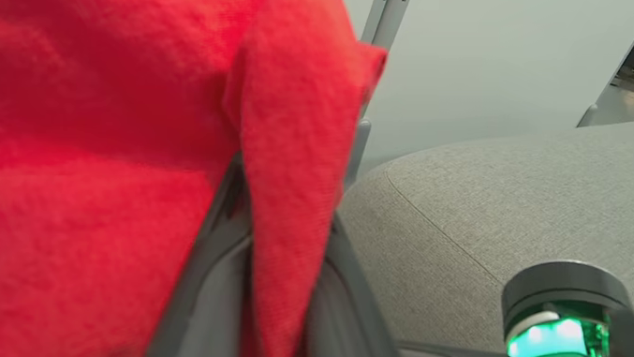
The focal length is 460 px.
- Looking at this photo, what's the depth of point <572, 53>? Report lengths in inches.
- 45.7 in
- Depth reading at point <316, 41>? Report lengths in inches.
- 3.3 in
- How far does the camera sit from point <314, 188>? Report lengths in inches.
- 3.1 in
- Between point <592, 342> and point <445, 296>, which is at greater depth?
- point <445, 296>
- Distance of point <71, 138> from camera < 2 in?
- no
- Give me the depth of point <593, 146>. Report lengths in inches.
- 27.5 in
